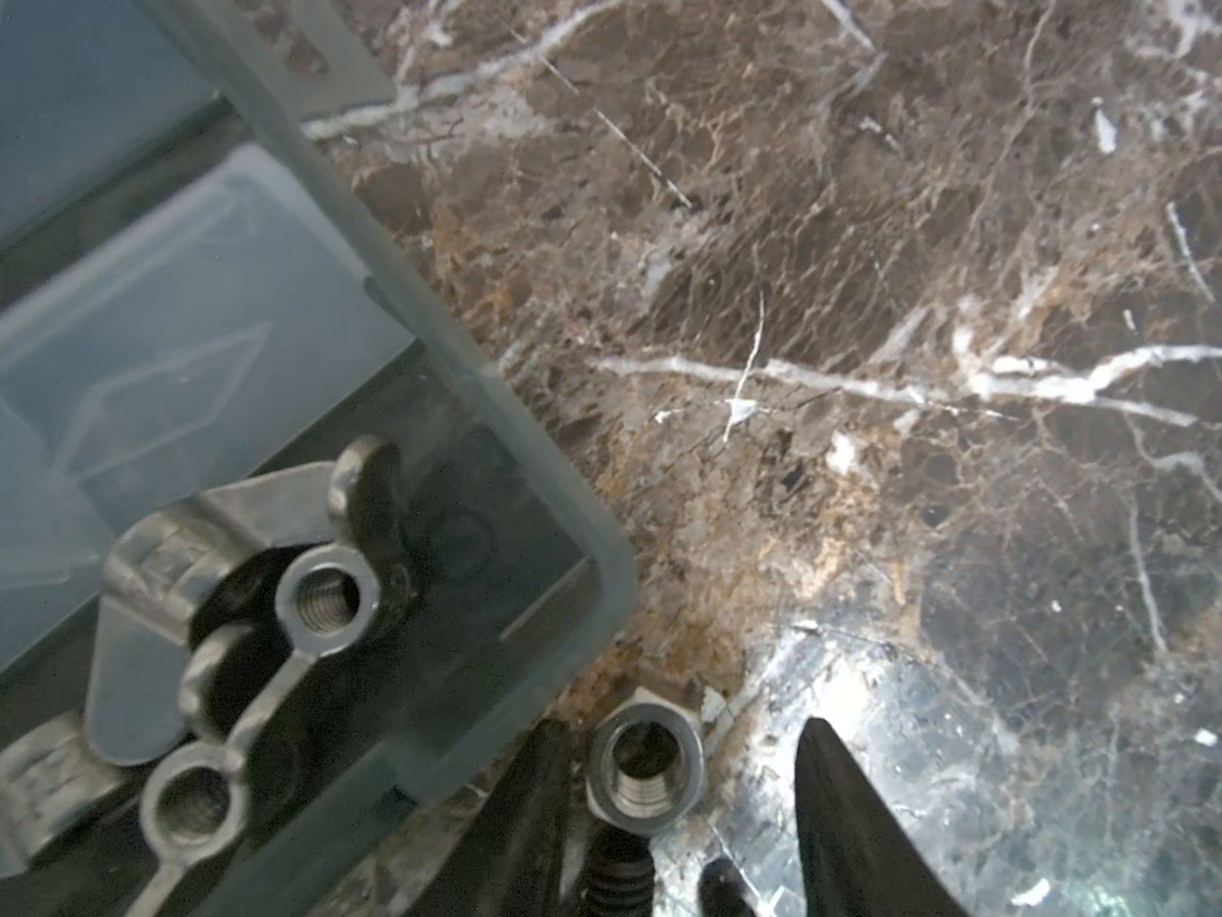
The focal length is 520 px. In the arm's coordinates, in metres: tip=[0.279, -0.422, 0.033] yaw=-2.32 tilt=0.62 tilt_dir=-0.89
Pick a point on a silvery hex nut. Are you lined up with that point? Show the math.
Silvery hex nut: pixel (642, 766)
Where the gripper would land if lowered straight down: (673, 732)
Error right in the image ≈ -0.006 m
Error up in the image ≈ -0.010 m
Image right, in the arm's axes = (cos(yaw), sin(yaw)) = (cos(-2.32), sin(-2.32)) = (-0.681, -0.732)
Image up, in the arm's axes = (-sin(yaw), cos(yaw)) = (0.732, -0.681)
Move = error right × image right + error up × image up = -0.006 × (-0.681, -0.732) + (-0.010) × (0.732, -0.681) = (-0.003, 0.011) m
Goal = tip + move = (0.279, -0.422) + (-0.003, 0.011) = (0.276, -0.411) m
Distance to move = √((-0.003)² + 0.011²) = 0.011 m
Lined up (within 0.02 m)? 0.011 < 0.02, so yes
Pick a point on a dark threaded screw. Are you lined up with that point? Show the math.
Dark threaded screw: pixel (616, 868)
Where the gripper would land if lowered straight down: (673, 732)
Error right in the image ≈ -0.011 m
Error up in the image ≈ -0.023 m
Image right, in the arm's axes = (cos(yaw), sin(yaw)) = (cos(-2.32), sin(-2.32)) = (-0.681, -0.732)
Image up, in the arm's axes = (-sin(yaw), cos(yaw)) = (0.732, -0.681)
Move = error right × image right + error up × image up = -0.011 × (-0.681, -0.732) + (-0.023) × (0.732, -0.681) = (-0.009, 0.024) m
Goal = tip + move = (0.279, -0.422) + (-0.009, 0.024) = (0.270, -0.398) m
Distance to move = √((-0.009)² + 0.024²) = 0.026 m
Lined up (within 0.02 m)? 0.026 ≥ 0.02, so no
